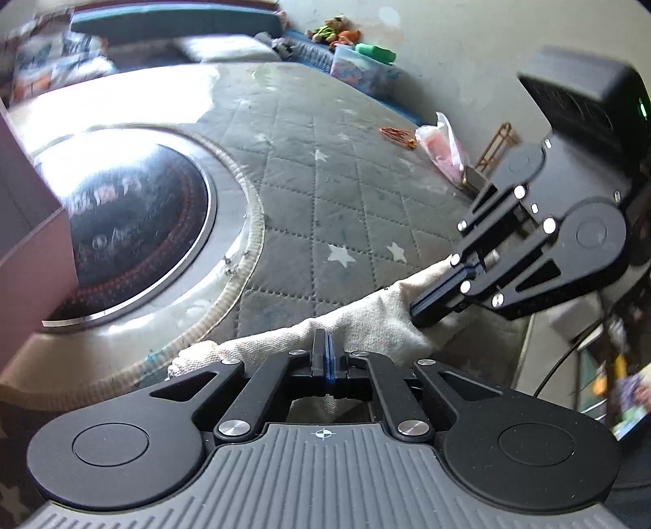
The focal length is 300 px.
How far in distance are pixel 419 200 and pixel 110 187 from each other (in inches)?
13.47

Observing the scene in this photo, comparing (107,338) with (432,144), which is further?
(432,144)

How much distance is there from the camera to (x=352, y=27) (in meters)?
1.817

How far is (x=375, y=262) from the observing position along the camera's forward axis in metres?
0.259

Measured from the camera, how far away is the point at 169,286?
0.604 feet

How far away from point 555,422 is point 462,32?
89.03 inches

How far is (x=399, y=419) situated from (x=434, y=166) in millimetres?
472

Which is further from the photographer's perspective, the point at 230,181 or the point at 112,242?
the point at 230,181

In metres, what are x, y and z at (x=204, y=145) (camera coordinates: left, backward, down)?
(0.132, -0.298, -0.134)

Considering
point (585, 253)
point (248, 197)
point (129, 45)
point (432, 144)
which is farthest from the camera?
point (129, 45)

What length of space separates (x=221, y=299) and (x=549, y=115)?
250mm

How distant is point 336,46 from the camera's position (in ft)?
5.668

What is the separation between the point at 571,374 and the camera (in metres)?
1.253

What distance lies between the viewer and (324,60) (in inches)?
74.05

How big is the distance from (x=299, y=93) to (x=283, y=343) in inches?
19.81

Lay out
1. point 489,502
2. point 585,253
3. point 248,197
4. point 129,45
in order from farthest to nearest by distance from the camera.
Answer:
1. point 129,45
2. point 248,197
3. point 585,253
4. point 489,502

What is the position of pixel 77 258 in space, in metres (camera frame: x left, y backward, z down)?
(0.180, -0.167, -0.007)

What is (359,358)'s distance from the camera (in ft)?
0.372

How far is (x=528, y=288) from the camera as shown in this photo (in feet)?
0.455

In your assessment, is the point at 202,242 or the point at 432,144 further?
the point at 432,144

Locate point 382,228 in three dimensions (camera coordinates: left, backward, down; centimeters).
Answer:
(-5.7, -29.4, -3.8)

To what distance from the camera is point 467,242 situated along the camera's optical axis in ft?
0.625

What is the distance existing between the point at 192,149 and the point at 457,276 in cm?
28.5
